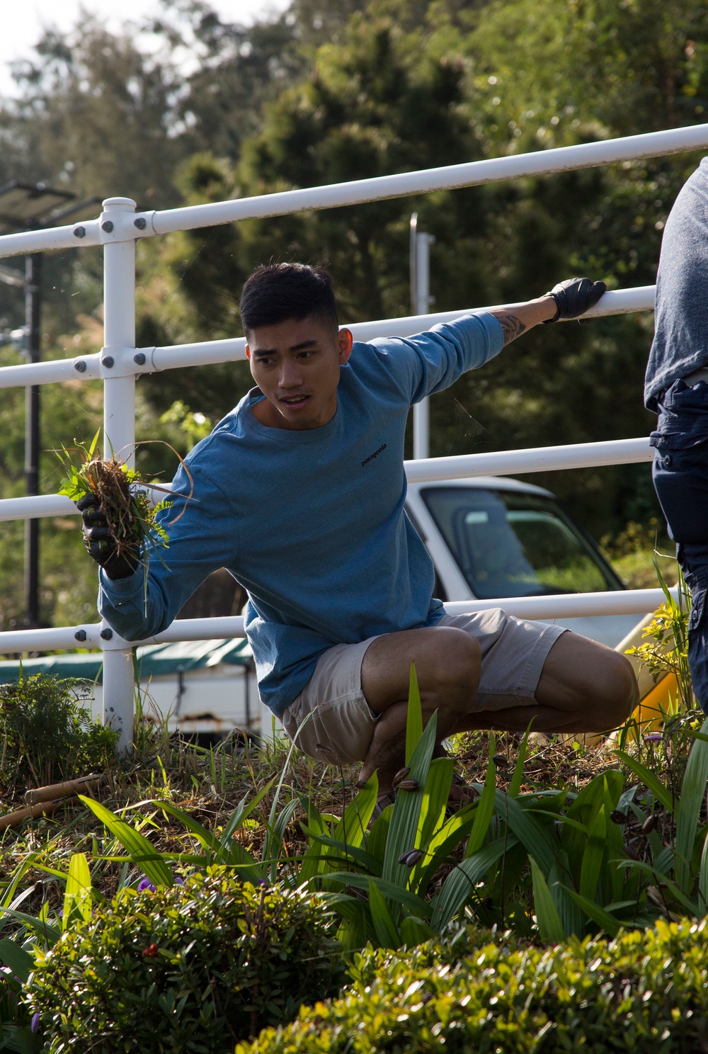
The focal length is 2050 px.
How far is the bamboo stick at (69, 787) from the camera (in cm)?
523.4
